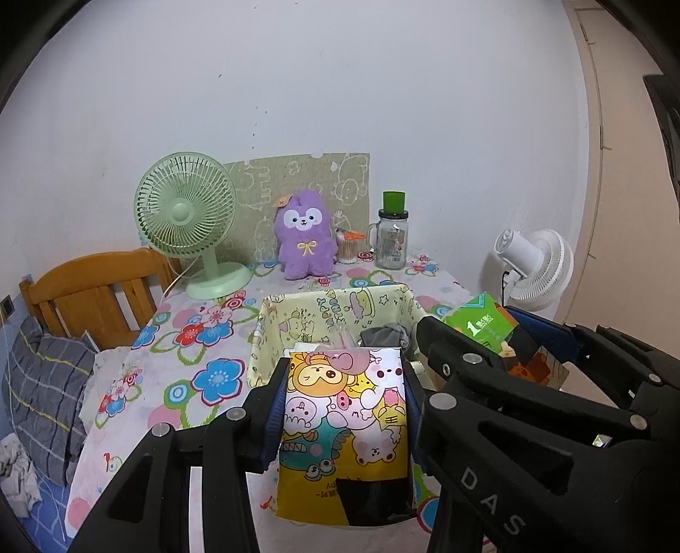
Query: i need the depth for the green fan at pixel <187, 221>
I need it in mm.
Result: 405
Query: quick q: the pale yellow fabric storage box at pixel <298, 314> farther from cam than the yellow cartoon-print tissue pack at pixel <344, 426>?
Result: Yep.
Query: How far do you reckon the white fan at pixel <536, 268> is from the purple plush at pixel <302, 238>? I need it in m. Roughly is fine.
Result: 0.70
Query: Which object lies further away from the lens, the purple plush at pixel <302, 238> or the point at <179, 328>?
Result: purple plush at pixel <302, 238>
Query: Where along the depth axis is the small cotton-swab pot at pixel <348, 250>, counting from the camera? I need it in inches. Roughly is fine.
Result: 26
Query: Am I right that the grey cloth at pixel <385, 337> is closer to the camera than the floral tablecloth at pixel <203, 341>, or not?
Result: Yep.
